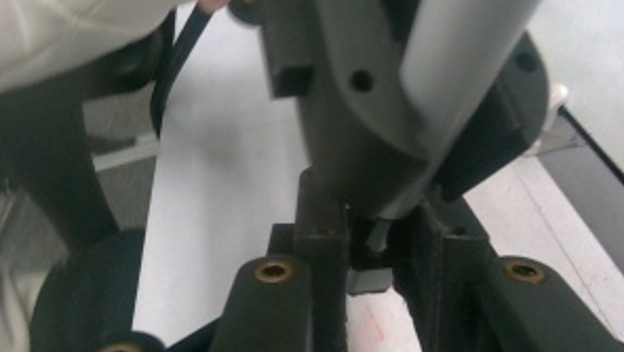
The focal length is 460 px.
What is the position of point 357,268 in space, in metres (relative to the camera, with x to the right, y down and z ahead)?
(0.010, 0.019, 0.096)

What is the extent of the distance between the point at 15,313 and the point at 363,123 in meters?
0.360

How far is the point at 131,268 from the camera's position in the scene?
327mm

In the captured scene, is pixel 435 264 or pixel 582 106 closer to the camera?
pixel 435 264

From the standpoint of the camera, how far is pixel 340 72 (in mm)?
74

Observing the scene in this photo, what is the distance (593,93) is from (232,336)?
0.206 meters

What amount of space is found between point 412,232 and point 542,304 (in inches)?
1.16

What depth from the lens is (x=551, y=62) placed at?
0.738 ft

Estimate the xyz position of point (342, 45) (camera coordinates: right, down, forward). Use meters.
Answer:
(0.005, -0.021, 0.075)

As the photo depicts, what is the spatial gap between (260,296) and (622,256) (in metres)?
0.188

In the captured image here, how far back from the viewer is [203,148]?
11.91 inches

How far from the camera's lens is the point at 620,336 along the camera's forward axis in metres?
0.170

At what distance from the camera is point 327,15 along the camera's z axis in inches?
2.99

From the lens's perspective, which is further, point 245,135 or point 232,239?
point 245,135

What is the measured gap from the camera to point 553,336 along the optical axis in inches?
2.15

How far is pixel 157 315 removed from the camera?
228 mm

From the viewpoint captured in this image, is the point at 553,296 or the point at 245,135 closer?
the point at 553,296

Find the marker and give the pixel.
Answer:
(475, 17)
